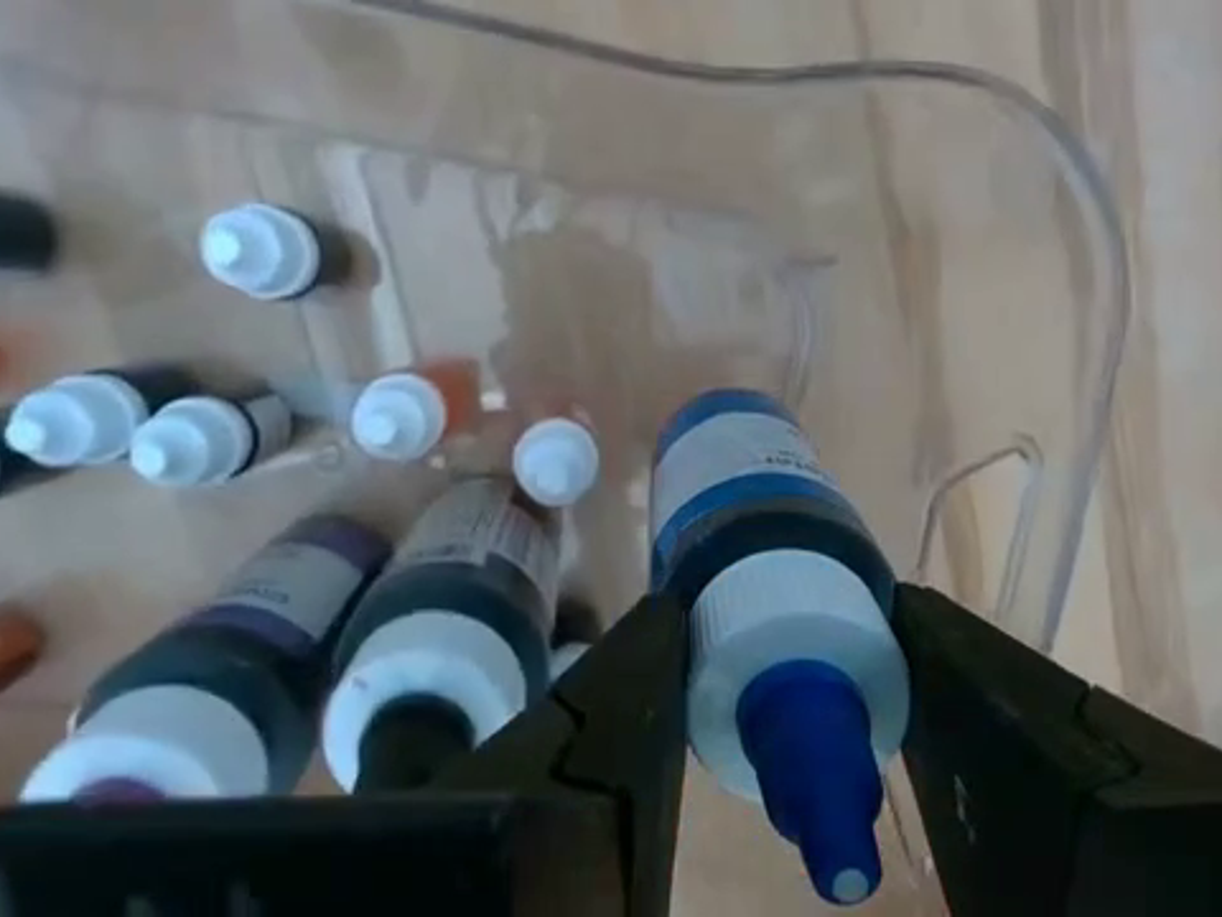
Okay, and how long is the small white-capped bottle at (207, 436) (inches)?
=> Roughly 1.2 inches at its longest.
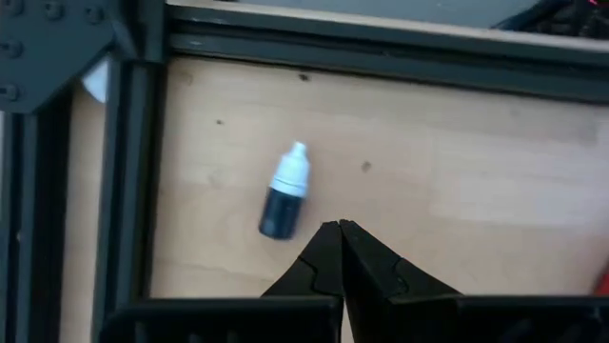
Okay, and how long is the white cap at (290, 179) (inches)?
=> Roughly 0.9 inches at its longest.
